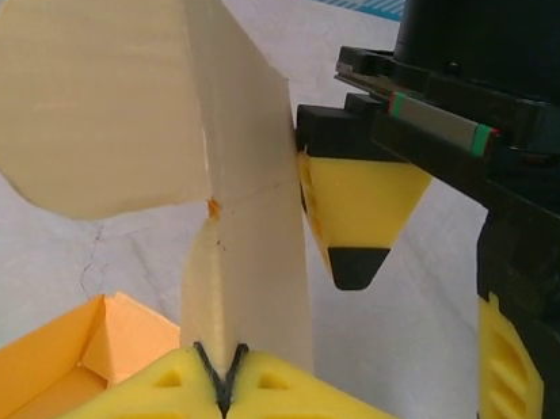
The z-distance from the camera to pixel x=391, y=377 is 29.5 centimetres.
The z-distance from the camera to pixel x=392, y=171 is 21.7 centimetres.
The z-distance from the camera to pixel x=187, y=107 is 7.5 centimetres.
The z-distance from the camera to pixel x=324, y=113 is 20.4 centimetres.
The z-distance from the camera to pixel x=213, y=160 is 8.1 centimetres.
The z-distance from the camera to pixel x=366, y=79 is 17.1 centimetres.
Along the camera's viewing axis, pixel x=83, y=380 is 22.8 centimetres out.
